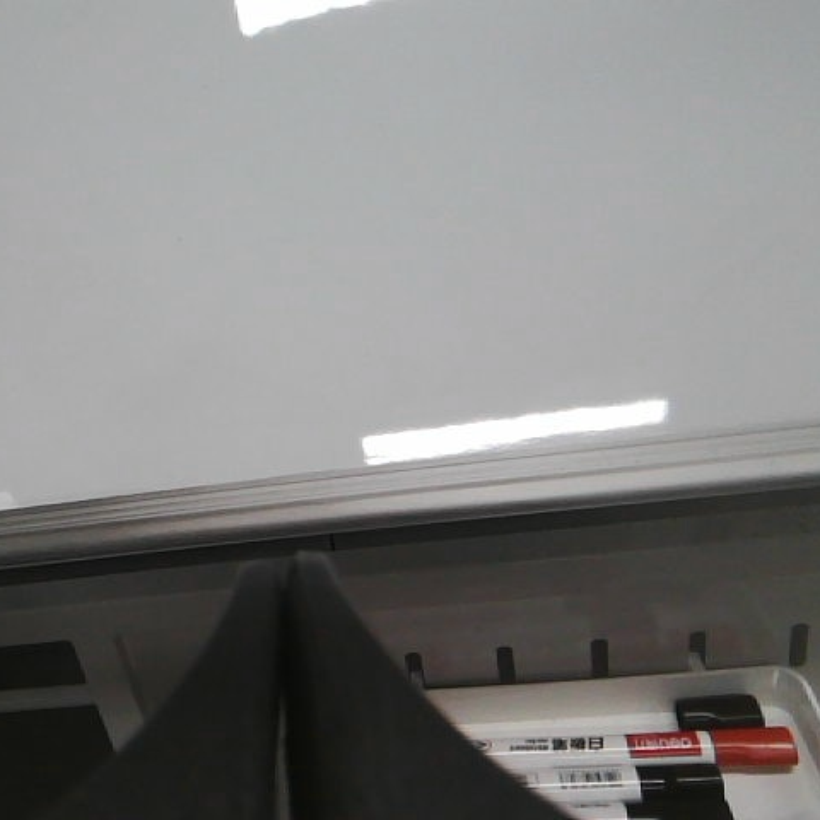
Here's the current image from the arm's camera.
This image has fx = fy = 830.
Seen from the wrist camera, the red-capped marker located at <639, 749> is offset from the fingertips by 6 in to the right.
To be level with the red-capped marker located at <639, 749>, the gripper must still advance 7 in.
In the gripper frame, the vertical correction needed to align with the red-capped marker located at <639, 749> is 7 in down.
